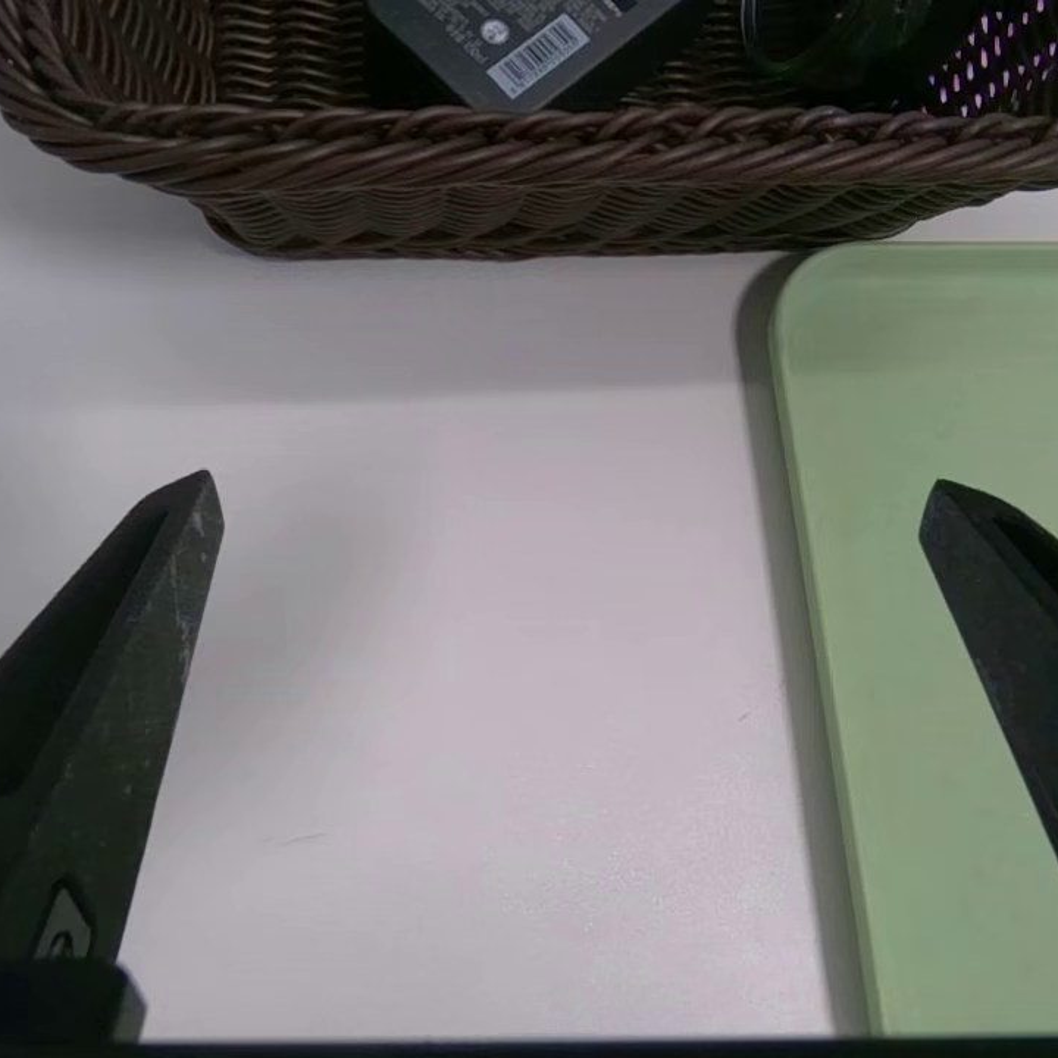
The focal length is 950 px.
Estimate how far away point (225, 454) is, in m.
0.284
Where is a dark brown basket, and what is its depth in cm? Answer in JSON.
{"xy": [207, 78], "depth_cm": 29.5}
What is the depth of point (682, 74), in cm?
32.5
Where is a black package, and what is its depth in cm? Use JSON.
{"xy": [520, 56], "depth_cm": 27.2}
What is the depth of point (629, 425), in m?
0.300
